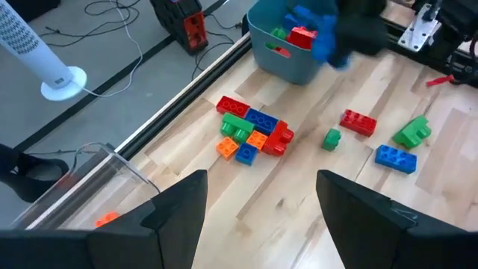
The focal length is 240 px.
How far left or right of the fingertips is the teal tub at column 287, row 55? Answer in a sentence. It comes to 8.5 cm to the right.
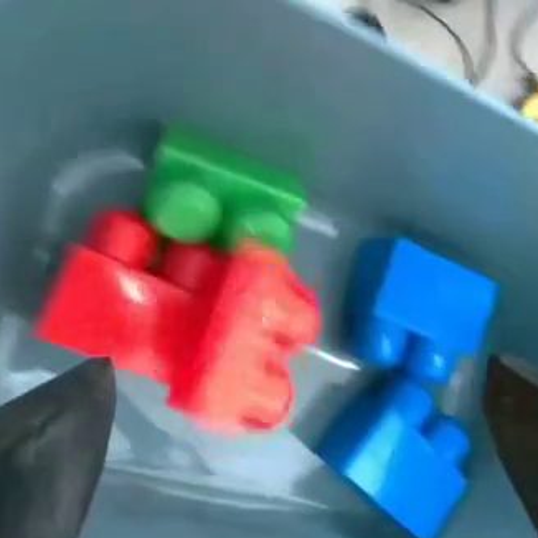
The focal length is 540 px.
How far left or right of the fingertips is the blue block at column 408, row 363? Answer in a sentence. It comes to 6.2 cm to the right.
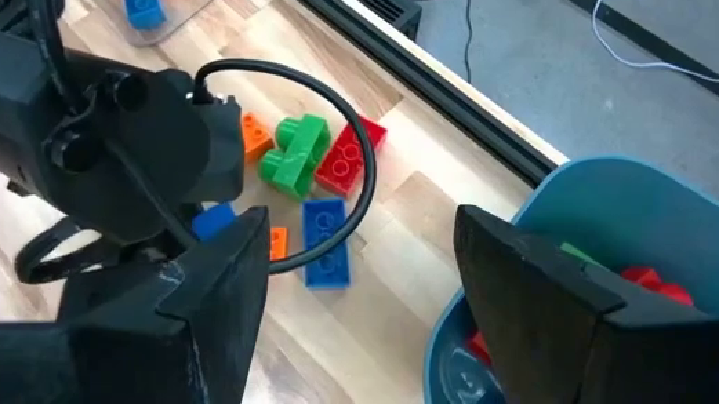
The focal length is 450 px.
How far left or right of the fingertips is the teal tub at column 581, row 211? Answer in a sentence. It comes to 14.9 cm to the right.
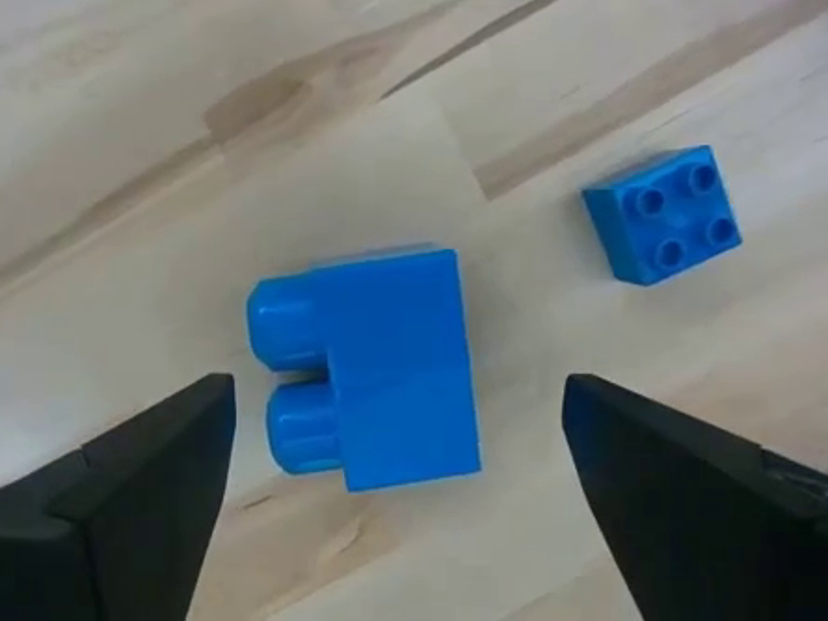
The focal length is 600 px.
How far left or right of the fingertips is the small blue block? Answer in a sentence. It comes to 8.0 cm to the right.
